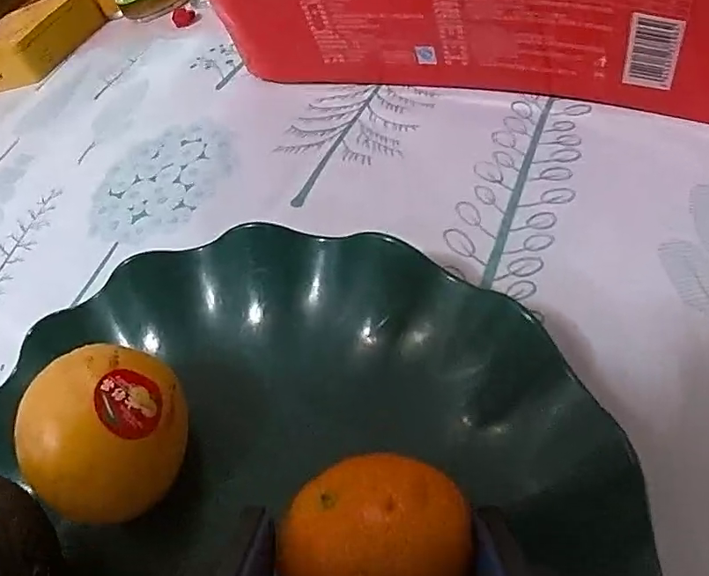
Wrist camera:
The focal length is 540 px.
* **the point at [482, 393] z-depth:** 141 mm
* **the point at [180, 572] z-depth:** 138 mm
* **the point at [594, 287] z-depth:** 171 mm
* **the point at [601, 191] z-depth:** 195 mm
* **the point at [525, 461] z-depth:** 128 mm
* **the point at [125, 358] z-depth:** 141 mm
